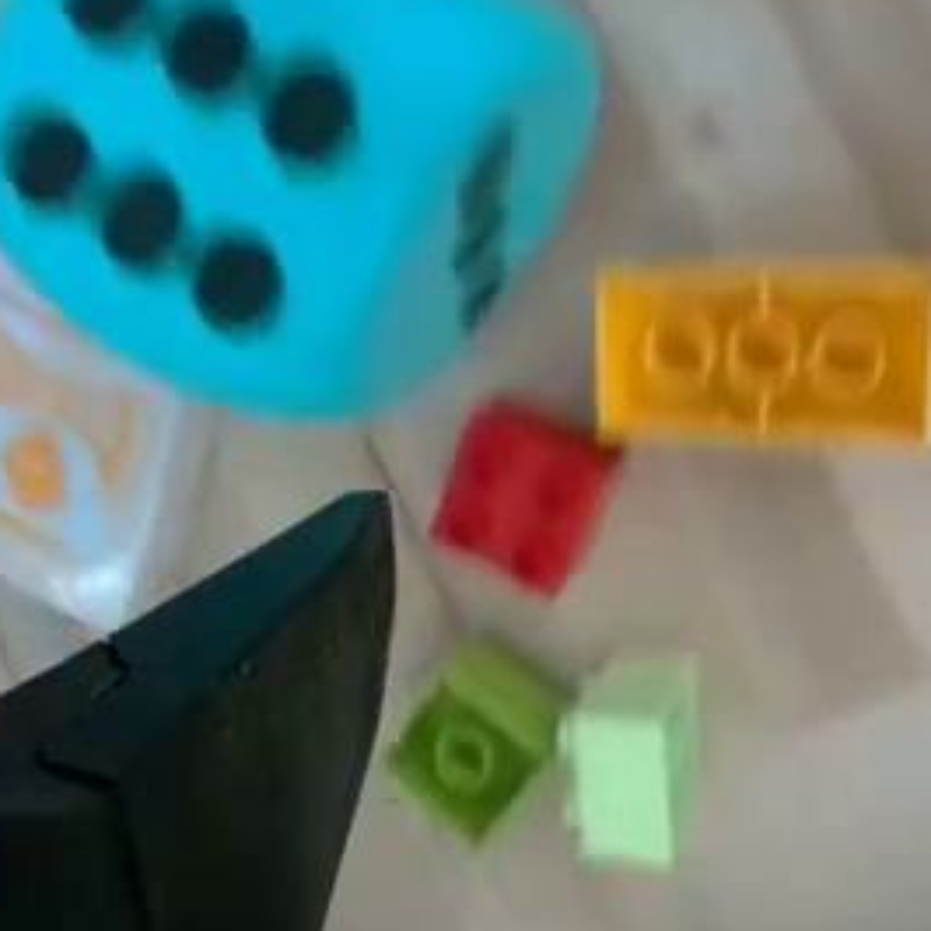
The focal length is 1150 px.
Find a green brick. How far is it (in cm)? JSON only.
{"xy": [477, 743], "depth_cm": 24.9}
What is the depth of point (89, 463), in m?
0.265
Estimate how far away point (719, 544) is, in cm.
24.7
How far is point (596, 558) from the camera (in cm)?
25.5
